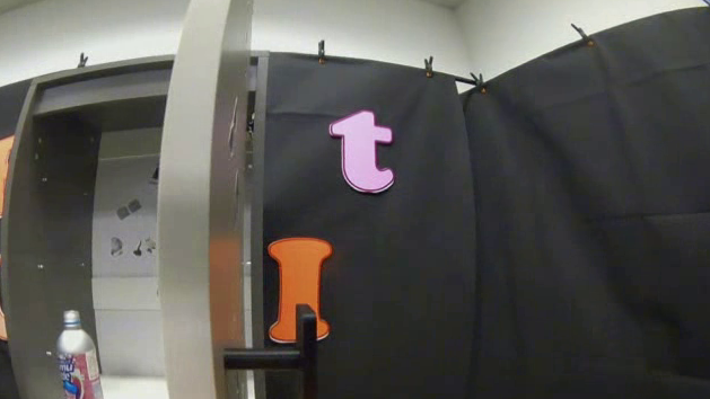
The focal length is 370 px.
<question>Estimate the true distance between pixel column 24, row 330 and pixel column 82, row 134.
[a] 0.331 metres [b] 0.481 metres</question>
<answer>b</answer>
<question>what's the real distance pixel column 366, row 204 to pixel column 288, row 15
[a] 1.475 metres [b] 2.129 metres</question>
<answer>a</answer>
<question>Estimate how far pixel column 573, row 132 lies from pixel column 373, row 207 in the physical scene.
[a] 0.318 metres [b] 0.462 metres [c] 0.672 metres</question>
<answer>c</answer>
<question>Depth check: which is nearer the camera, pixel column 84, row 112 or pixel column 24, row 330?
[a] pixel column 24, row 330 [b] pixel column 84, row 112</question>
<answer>a</answer>
